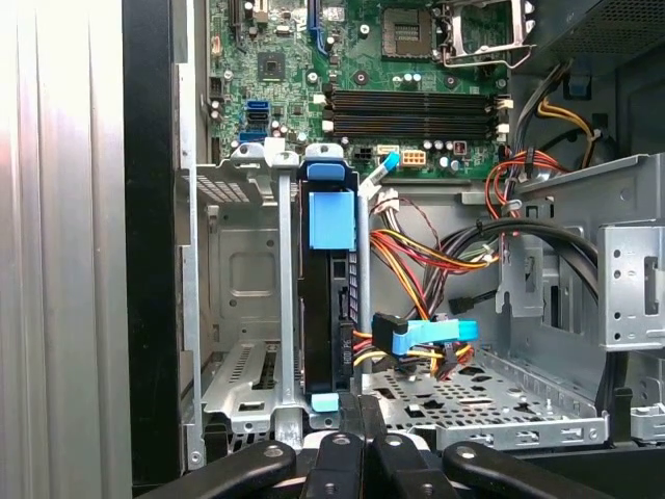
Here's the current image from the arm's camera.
(1) Is the disk at (329, 301) at less than 45 cm from the camera?
Solution: yes
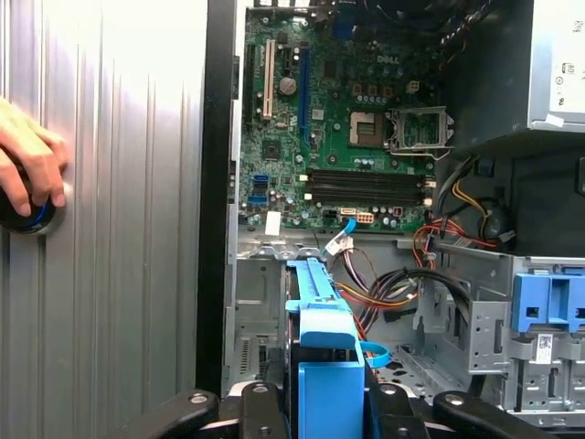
(2) Is the black knob at (33, 217) at less than 80 cm from the camera?
Solution: yes
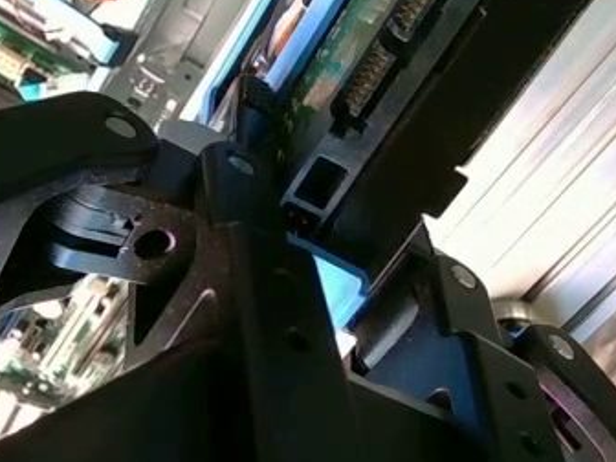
(3) Is the disk at (451, 10) at less than 6.4 cm from the camera?
Solution: no
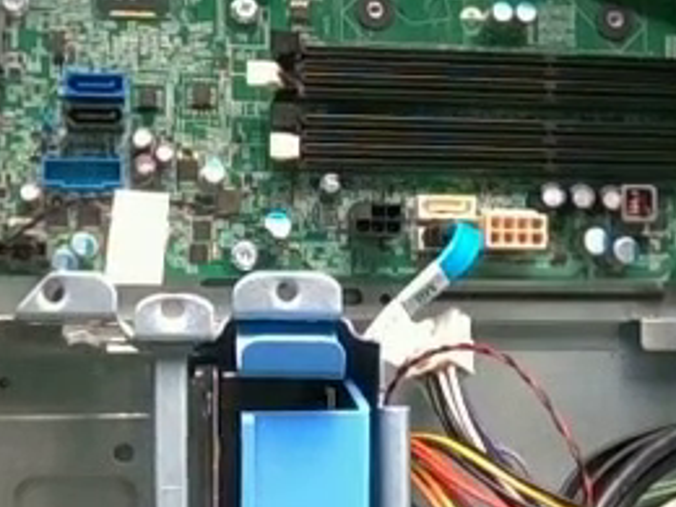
(4) Is the surface at (674, 308) at less than 67 cm from the camera?
Solution: yes
